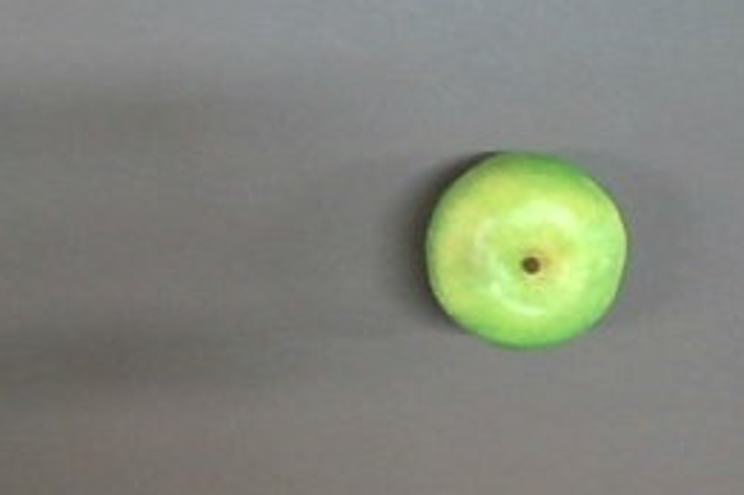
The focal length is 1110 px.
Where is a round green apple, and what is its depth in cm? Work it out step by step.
Pixel: (522, 238)
Edges: (427, 250), (625, 250)
Apparent size = 625 − 427 = 198 px
Actual size ≈ 8.0 cm
Distance = focal length × actual size / apparent size = 1110 × 8.0 / 198 = 44.8 cm
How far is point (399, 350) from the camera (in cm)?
52.4
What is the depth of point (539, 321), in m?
0.455
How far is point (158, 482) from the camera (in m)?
0.545
